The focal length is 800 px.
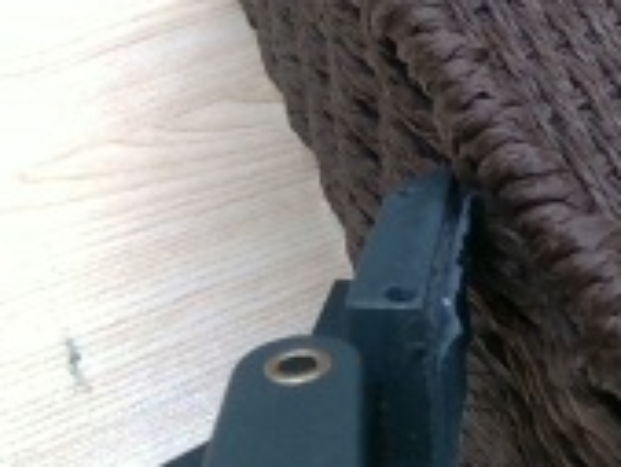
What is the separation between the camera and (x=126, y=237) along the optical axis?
0.237 meters

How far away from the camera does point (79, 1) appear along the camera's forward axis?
0.965 ft

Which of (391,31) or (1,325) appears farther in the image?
(1,325)

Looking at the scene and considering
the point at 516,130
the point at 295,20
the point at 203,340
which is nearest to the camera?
the point at 516,130

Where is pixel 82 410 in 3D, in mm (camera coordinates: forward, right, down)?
(211, -52, 42)

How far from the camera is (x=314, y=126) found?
216mm

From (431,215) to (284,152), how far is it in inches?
6.31

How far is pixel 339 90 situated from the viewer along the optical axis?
6.72 inches

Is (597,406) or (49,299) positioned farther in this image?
(49,299)

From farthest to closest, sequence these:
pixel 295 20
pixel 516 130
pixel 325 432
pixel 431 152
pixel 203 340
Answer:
pixel 203 340 → pixel 295 20 → pixel 431 152 → pixel 516 130 → pixel 325 432

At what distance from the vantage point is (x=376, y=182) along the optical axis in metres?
0.168

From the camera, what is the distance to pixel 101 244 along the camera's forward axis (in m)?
0.237

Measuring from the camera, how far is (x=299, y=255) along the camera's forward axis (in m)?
0.225

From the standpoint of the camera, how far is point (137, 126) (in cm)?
25.9

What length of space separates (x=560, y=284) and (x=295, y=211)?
159 millimetres

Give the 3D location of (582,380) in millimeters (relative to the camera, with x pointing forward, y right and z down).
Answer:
(79, 28, 15)

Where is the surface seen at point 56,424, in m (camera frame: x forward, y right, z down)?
(0.211, -0.058, 0.045)

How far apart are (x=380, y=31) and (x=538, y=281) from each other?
0.045 meters

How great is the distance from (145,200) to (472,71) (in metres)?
0.164

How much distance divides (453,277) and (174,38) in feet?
0.713

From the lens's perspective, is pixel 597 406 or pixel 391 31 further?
pixel 391 31

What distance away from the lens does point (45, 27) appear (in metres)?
0.289

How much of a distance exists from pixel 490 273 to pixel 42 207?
0.588 ft
